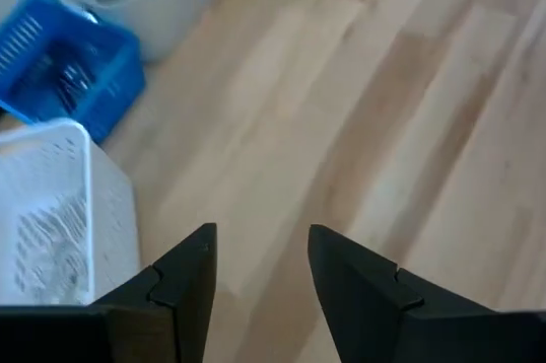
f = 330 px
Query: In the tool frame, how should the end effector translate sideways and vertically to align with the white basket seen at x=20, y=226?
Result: left by 205 mm, down by 83 mm
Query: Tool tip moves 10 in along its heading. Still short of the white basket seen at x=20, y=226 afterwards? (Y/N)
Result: N
